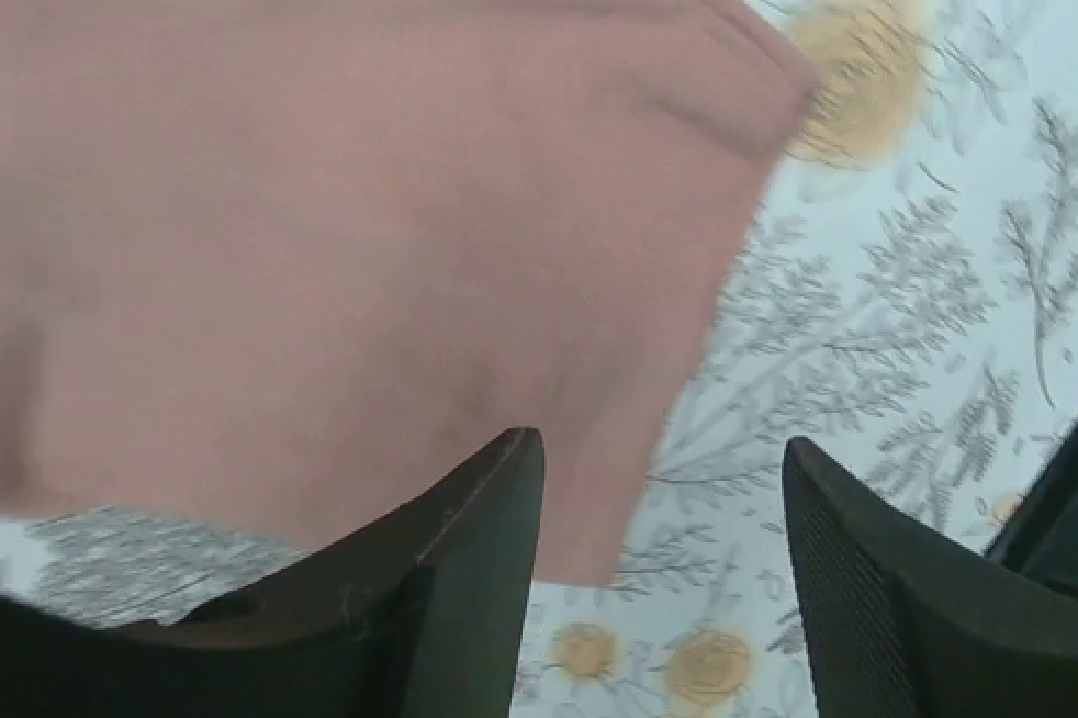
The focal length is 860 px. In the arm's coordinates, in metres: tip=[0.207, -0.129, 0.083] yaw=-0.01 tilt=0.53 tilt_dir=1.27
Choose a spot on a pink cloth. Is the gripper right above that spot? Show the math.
Pink cloth: at (380, 150)
Spot straight below the gripper: (612, 312)
Offset right in the image ≈ -0.051 m
Offset up in the image ≈ 0.041 m
Image right, in the arm's axes = (cos(yaw), sin(yaw)) = (cos(-0.01), sin(-0.01)) = (1.000, -0.010)
Image up, in the arm's axes = (-sin(yaw), cos(yaw)) = (0.010, 1.000)
Move = offset right × image right + offset up × image up = -0.051 × (1.000, -0.010) + 0.041 × (0.010, 1.000) = (-0.051, 0.042) m
New position = tip + move = (0.207, -0.129) + (-0.051, 0.042) = (0.156, -0.087) m
Length of the move = √((-0.051)² + 0.042²) = 0.066 m
Lined up (within 0.02 m)? 0.066 ≥ 0.02, so no
